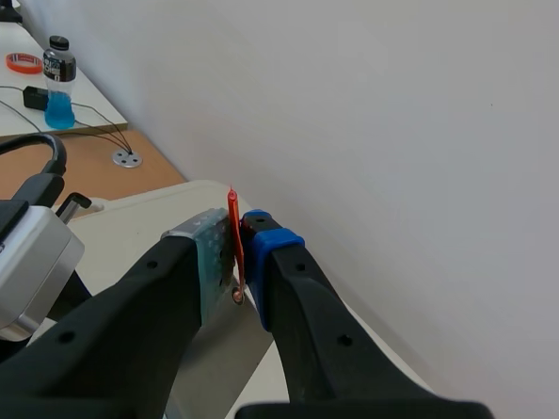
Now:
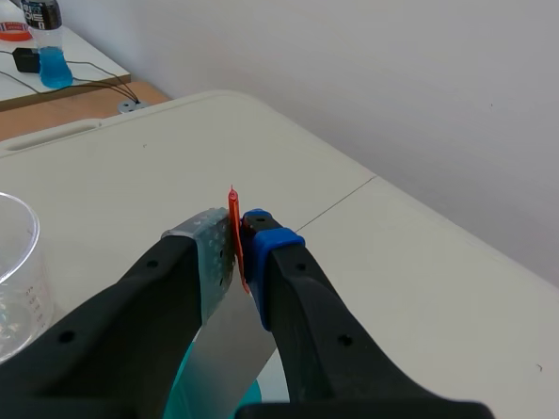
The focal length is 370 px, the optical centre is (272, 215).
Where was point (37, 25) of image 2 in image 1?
[53, 77]
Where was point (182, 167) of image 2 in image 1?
hidden
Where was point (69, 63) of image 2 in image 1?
[73, 106]
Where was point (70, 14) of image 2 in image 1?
[80, 56]
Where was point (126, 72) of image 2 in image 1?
[124, 120]
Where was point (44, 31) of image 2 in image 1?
[58, 82]
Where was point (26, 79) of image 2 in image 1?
[31, 116]
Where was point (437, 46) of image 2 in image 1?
[383, 184]
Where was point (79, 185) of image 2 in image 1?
[81, 266]
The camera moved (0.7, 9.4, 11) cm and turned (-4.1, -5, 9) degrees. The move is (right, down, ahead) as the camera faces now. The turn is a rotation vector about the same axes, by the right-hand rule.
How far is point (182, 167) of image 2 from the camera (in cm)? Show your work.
In image 1: hidden, so can't triangulate
Depth by eye: about 41.4 cm
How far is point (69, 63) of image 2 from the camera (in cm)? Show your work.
In image 1: (73, 106)
Lens distortion: small
Corrected for the turn = (73, 106) rotated by (4.1, 5, -9) degrees = (93, 112)
Disparity in y = 112 - 63 = 49 px
Pixels from centre = 112 - 215 = -103 px
Depth = (focal length * move down - pixels from centre * move ahead) / disparity = (370 * 9.4 - (-103) * 11) / 49 = (3478 - (-1133)) / 49 = 4611 / 49 = 94.1 cm
